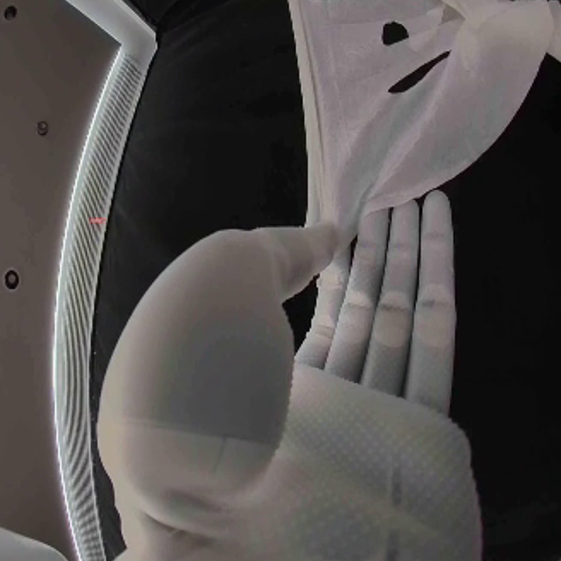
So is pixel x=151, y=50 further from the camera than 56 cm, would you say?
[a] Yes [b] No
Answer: a
